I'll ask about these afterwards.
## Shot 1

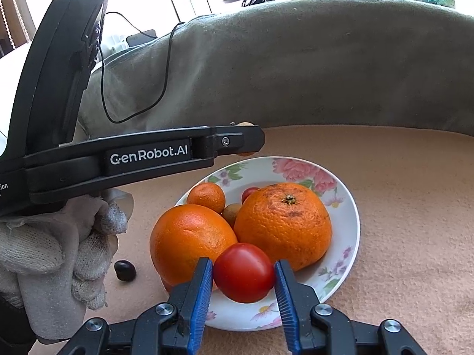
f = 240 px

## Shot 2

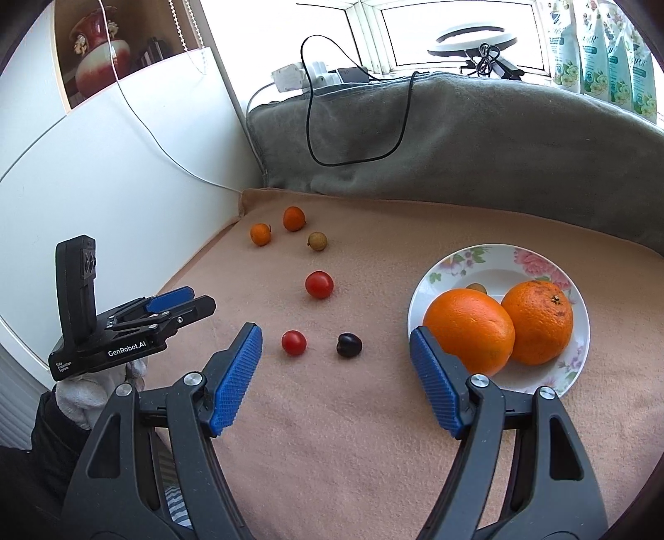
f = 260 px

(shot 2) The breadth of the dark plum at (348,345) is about 2.4 centimetres.
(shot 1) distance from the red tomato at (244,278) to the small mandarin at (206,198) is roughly 11.7 centimetres
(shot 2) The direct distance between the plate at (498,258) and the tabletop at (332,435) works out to 23.8 centimetres.
